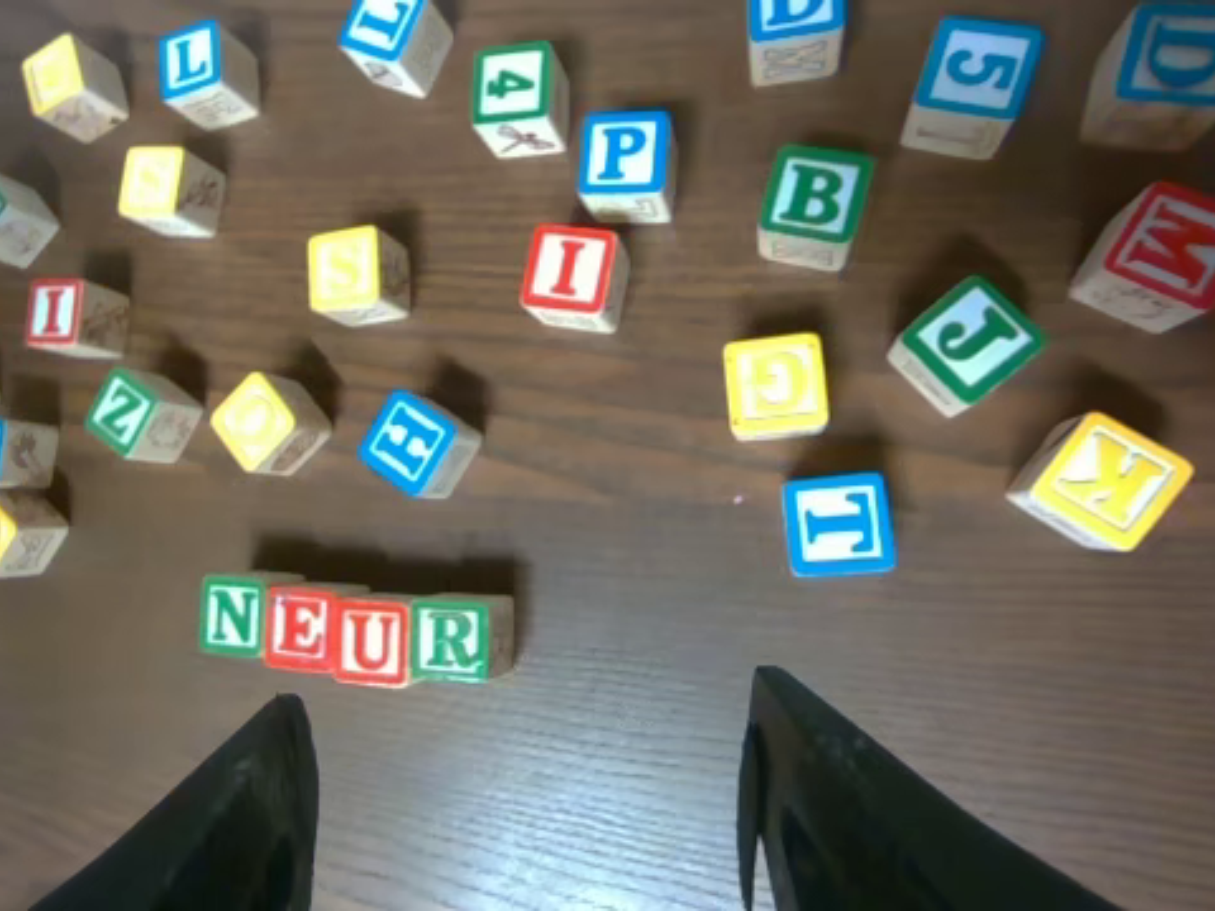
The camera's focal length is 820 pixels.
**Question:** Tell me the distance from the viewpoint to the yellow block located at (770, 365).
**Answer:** 265 mm.

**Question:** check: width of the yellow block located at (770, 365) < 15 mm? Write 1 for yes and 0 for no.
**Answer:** 0

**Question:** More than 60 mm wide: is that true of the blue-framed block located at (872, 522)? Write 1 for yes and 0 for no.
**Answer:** 0

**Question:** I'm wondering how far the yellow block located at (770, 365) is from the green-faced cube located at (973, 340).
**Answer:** 59 mm.

